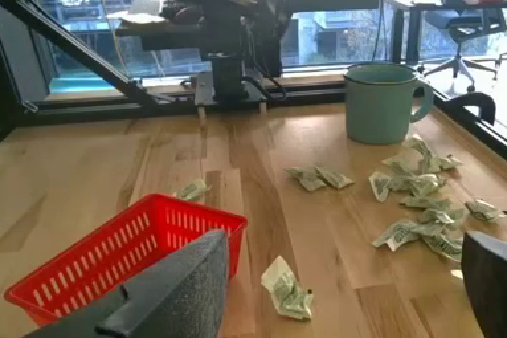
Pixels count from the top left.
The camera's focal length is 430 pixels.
closer to TCP (the basket located at [163, 220]/the stray sachet located at [293, 298]): the stray sachet
